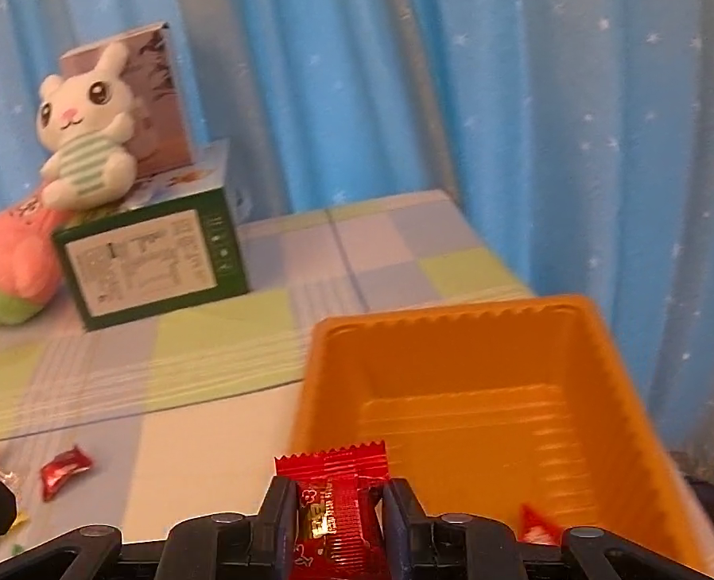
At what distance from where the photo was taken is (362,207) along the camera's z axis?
0.851 meters

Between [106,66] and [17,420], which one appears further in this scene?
[106,66]

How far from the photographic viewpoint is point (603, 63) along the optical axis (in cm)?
75.8

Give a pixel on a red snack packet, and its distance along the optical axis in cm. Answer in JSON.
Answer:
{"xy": [337, 508], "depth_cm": 12.9}

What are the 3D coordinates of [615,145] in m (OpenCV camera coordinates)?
(0.381, -0.221, 0.809)

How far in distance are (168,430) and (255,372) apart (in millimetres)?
97

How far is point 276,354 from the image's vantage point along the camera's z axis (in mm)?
548

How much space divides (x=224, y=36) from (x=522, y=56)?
0.434 meters

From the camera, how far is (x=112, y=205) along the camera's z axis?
0.628 metres

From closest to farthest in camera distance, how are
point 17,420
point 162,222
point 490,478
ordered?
point 490,478 < point 17,420 < point 162,222

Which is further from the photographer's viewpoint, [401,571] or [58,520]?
[58,520]

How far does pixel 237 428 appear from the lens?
46.5cm

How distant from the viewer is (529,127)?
2.902ft

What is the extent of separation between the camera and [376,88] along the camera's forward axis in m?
0.875

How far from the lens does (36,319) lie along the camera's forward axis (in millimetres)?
697

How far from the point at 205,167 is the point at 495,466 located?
494 millimetres

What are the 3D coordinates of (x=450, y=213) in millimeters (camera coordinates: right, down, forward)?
(124, -103, 785)

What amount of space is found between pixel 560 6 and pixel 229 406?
69.5 cm
